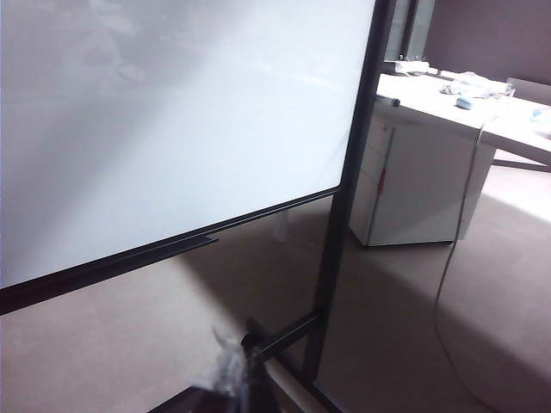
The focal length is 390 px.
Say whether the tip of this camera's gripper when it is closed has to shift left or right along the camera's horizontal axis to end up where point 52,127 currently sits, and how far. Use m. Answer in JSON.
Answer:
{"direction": "left", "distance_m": 0.211}

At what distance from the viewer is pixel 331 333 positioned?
1.384 metres

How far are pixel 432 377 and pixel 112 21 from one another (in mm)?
1308

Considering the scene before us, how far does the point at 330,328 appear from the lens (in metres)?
1.405

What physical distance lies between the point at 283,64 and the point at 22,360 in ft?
3.829

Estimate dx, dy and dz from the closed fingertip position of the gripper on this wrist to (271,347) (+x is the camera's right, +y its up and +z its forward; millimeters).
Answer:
(-15, -262, 744)

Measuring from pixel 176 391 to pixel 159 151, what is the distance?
2.921 feet

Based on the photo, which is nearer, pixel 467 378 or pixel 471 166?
pixel 467 378

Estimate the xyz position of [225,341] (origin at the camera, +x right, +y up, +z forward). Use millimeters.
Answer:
(-184, -434, 1270)

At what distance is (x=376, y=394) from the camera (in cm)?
117.9

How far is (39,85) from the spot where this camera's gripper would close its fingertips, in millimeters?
365

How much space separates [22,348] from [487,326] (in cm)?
159.7

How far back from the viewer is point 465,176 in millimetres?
1896

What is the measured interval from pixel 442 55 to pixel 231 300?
55.87 inches

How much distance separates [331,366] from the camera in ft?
4.113

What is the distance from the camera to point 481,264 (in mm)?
1876

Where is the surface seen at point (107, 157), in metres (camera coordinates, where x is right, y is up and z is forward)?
(-0.189, 0.055, 0.423)

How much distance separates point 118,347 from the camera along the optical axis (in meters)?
1.227

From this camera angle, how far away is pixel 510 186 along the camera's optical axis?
2827 mm

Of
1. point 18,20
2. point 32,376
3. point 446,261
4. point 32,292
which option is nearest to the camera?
point 18,20

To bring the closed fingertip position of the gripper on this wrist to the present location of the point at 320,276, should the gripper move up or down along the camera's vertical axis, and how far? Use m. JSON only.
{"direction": "down", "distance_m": 0.119}

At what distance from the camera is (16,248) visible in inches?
15.57

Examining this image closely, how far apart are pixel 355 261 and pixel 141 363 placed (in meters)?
1.002

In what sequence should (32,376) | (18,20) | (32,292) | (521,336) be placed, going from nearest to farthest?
(18,20), (32,292), (32,376), (521,336)

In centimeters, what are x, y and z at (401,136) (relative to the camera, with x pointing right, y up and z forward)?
(51.1, 30.7, 168.6)

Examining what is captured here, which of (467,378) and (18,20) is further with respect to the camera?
(467,378)

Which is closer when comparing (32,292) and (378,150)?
(32,292)
